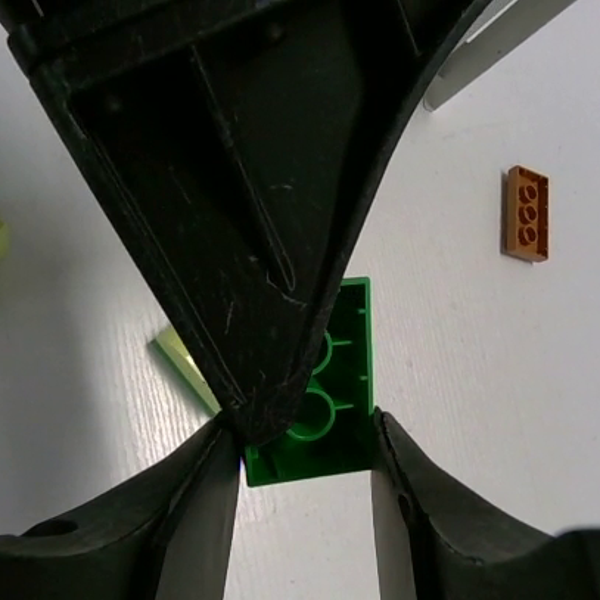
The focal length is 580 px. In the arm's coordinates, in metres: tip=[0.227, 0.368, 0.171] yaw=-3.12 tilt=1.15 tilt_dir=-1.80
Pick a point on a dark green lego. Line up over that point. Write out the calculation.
Dark green lego: pixel (328, 441)
Spot straight below the gripper: (306, 425)
Error right in the image ≈ 0.002 m
Error up in the image ≈ -0.005 m
Image right, in the arm's axes = (cos(yaw), sin(yaw)) = (cos(-3.12), sin(-3.12)) = (-1.000, -0.022)
Image up, in the arm's axes = (-sin(yaw), cos(yaw)) = (0.022, -1.000)
Move = error right × image right + error up × image up = 0.002 × (-1.000, -0.022) + (-0.005) × (0.022, -1.000) = (-0.002, 0.005) m
New position = tip + move = (0.227, 0.368) + (-0.002, 0.005) = (0.225, 0.373) m
Length of the move = √((-0.002)² + 0.005²) = 0.005 m
Lined up before moving (within 0.02 m)? 0.005 < 0.02, so yes
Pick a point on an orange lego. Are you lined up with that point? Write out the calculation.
Orange lego: pixel (528, 189)
Spot straight below the gripper: (306, 425)
Error right in the image ≈ 0.243 m
Error up in the image ≈ 0.192 m
Image right, in the arm's axes = (cos(yaw), sin(yaw)) = (cos(-3.12), sin(-3.12)) = (-1.000, -0.022)
Image up, in the arm's axes = (-sin(yaw), cos(yaw)) = (0.022, -1.000)
Move = error right × image right + error up × image up = 0.243 × (-1.000, -0.022) + 0.192 × (0.022, -1.000) = (-0.239, -0.197) m
New position = tip + move = (0.227, 0.368) + (-0.239, -0.197) = (-0.012, 0.171) m
Length of the move = √((-0.239)² + (-0.197)²) = 0.310 m
Lined up (within 0.02 m)? 0.310 ≥ 0.02, so no
